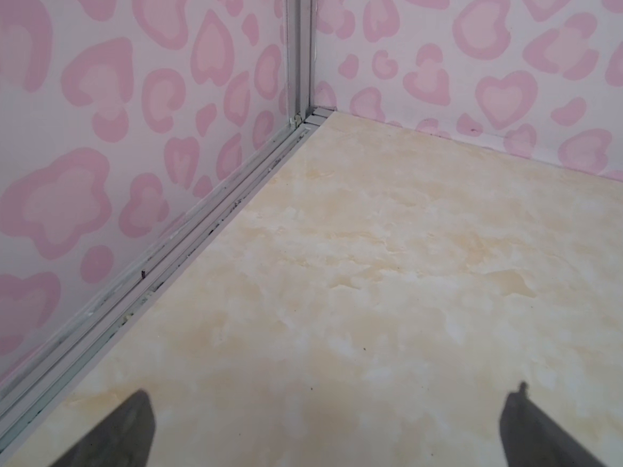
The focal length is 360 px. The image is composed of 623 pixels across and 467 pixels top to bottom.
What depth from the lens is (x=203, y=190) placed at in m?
0.453

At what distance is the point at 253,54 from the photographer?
1.506ft

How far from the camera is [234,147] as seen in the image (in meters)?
0.483

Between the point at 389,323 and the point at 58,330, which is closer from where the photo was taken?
the point at 389,323

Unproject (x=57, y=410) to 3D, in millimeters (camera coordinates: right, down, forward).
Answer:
(-159, 104, 241)

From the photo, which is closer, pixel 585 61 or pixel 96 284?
pixel 96 284

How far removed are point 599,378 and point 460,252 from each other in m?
0.132

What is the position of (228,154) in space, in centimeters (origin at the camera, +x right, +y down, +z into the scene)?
(-11.0, -9.9, 47.6)

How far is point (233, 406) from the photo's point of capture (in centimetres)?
24.3

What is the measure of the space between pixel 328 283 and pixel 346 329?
4.4 centimetres

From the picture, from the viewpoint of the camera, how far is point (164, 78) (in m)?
0.348

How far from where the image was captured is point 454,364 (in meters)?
0.262

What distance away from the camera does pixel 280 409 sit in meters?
0.242

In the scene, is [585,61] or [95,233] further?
[585,61]

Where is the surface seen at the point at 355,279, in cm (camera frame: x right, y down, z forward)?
(3.9, 3.7, 31.5)

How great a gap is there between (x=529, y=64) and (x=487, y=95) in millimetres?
58

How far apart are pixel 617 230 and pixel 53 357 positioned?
53.9cm

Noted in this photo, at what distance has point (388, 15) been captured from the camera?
46.4 cm

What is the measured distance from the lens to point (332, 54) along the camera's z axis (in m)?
0.530

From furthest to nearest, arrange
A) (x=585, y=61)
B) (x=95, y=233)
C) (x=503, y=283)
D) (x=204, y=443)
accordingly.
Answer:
(x=585, y=61) → (x=95, y=233) → (x=503, y=283) → (x=204, y=443)

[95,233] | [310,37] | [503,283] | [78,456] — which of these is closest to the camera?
[78,456]

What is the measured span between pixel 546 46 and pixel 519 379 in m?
0.367

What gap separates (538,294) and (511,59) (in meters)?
0.289
